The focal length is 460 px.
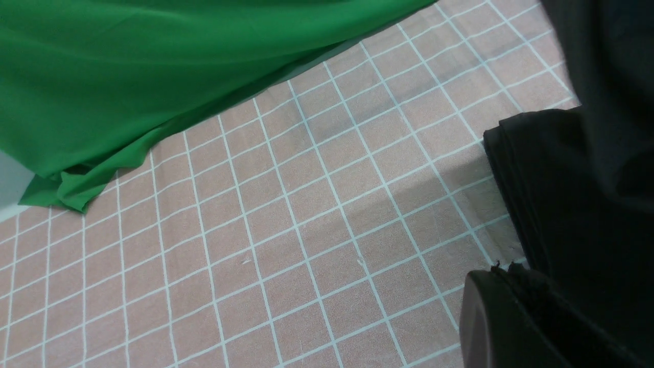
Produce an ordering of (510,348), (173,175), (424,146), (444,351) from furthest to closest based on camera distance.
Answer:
(173,175), (424,146), (444,351), (510,348)

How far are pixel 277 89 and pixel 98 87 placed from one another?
7.56 inches

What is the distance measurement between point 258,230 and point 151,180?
166mm

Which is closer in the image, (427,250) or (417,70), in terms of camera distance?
(427,250)

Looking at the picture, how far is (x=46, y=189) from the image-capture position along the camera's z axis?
58.4 cm

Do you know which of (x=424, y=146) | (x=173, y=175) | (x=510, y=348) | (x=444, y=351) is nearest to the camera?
(x=510, y=348)

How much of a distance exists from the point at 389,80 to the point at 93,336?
39.9 centimetres

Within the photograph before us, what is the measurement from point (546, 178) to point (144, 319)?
0.388 meters

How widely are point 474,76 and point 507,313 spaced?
0.412 meters

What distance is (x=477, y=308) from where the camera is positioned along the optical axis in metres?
0.105

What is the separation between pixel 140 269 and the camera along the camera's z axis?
0.480 metres

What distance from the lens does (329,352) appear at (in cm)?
37.7

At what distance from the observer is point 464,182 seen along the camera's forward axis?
414 millimetres

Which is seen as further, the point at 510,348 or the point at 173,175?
the point at 173,175

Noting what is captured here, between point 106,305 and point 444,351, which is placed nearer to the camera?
point 444,351

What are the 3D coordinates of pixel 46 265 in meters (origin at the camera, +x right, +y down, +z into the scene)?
(-0.318, 0.086, 0.523)

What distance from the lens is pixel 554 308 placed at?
3.84 inches

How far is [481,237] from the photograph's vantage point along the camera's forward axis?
0.385 m

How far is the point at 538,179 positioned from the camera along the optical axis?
15.18 inches

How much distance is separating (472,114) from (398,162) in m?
0.085

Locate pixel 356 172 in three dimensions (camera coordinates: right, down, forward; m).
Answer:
(0.028, -0.017, 0.455)

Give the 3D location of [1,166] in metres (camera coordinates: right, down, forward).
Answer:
(-0.451, -0.032, 0.637)

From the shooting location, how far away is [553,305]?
0.098 m
